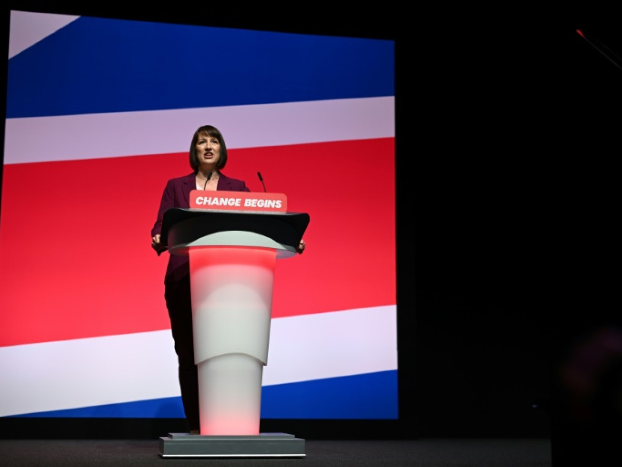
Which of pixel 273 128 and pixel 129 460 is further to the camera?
pixel 273 128

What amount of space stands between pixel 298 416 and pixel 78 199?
4.93 feet

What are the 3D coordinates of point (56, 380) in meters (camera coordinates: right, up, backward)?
(-1.19, -0.68, -3.71)

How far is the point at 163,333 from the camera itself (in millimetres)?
3817

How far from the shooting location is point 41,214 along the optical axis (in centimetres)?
383

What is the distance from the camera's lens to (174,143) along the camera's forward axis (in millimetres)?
3989

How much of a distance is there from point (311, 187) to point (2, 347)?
167 centimetres

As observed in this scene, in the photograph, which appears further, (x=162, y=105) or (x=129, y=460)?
(x=162, y=105)

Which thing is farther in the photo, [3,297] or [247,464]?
[3,297]

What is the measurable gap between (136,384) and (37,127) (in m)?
1.34

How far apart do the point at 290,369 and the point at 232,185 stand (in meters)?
1.18

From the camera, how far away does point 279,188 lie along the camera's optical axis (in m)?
4.03

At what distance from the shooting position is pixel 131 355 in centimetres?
377

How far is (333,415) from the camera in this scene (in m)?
3.89

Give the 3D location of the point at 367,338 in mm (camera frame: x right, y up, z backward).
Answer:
(279, -521, -3979)

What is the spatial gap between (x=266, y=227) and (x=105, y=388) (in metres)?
1.63

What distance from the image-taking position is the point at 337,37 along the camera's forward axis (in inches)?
166

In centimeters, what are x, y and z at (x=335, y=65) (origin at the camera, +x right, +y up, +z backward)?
(13, 88, -420)

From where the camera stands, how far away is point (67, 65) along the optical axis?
3952mm

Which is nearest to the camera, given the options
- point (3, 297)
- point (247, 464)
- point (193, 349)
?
point (247, 464)

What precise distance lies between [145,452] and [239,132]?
1.75 metres

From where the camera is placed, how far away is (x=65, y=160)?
12.7 ft

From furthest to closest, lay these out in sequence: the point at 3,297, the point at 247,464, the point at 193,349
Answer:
the point at 3,297 → the point at 193,349 → the point at 247,464
